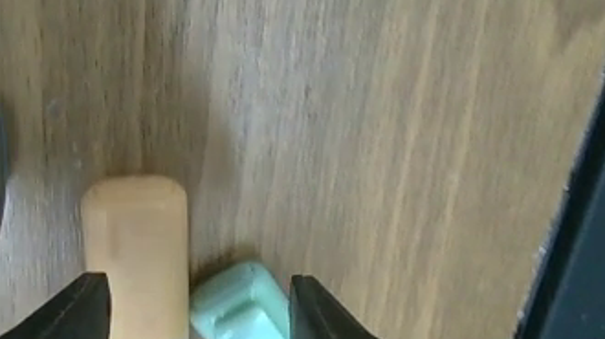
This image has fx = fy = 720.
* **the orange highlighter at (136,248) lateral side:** Left.
